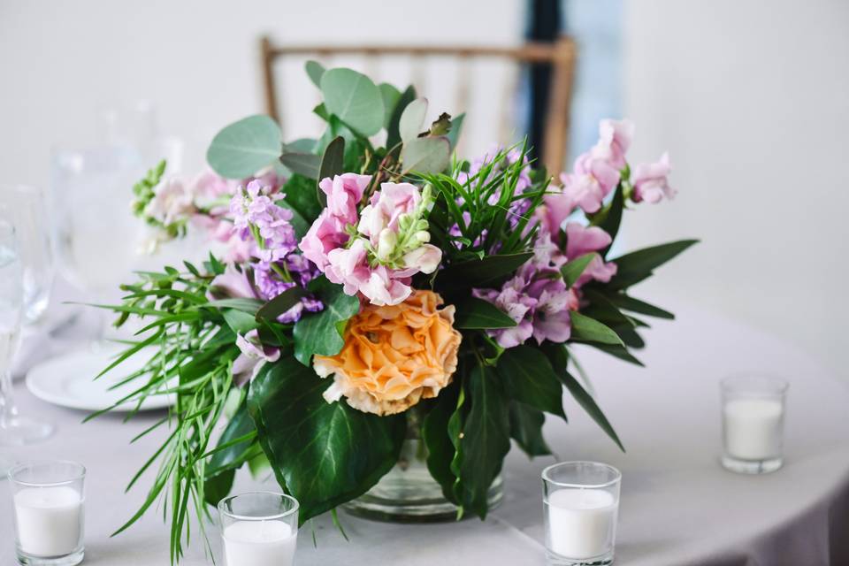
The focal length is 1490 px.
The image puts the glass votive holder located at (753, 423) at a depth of 1.12 metres.
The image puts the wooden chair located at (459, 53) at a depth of 2.22 metres.
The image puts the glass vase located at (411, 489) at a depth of 1.04 metres.
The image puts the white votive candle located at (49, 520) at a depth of 0.95 metres.
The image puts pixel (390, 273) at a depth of 0.93 metres.
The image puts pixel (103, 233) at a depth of 1.38 metres.
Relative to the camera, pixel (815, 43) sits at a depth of 2.84 metres.
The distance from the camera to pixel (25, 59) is 2.82 metres.
